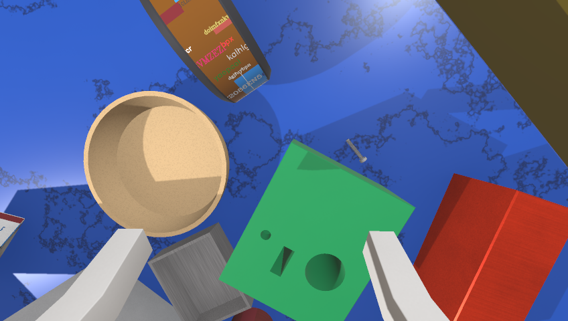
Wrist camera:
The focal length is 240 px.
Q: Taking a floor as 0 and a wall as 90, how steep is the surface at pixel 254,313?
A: 85°
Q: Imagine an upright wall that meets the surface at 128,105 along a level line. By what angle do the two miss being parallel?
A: 9°
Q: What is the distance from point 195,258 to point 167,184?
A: 2.7 inches
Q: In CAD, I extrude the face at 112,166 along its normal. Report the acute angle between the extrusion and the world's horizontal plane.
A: 16°
